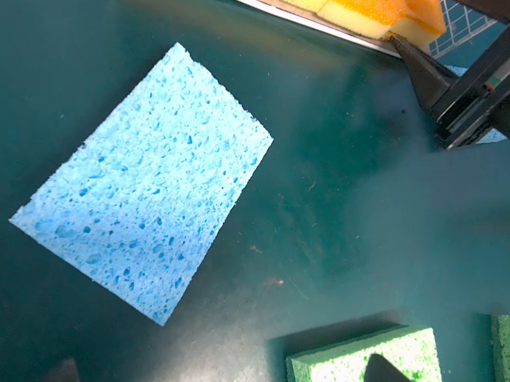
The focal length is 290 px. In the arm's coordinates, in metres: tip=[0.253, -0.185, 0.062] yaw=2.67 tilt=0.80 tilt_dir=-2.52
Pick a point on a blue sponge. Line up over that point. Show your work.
Blue sponge: pixel (144, 182)
Going straight down, the gripper lands at: (168, 340)
Error right in the picture ≈ -0.019 m
Error up in the picture ≈ 0.069 m
Picture right, in the arm's axes = (cos(yaw), sin(yaw)) = (cos(2.67), sin(2.67)) = (-0.891, 0.454)
Picture up, in the arm's axes = (-sin(yaw), cos(yaw)) = (-0.454, -0.891)
Move = error right * picture right + error up * picture up = -0.019 * (-0.891, 0.454) + 0.069 * (-0.454, -0.891) = (-0.014, -0.070) m
Target = tip + move = (0.253, -0.185) + (-0.014, -0.070) = (0.239, -0.255) m
Length of the move = sqrt((-0.014)^2 + (-0.070)^2) = 0.071 m
Lined up before the move (within 0.02 m)? 0.071 >= 0.02, so no
